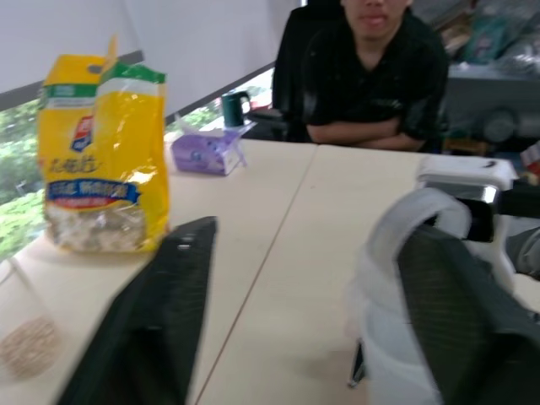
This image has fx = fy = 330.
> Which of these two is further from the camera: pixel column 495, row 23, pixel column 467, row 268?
Pixel column 495, row 23
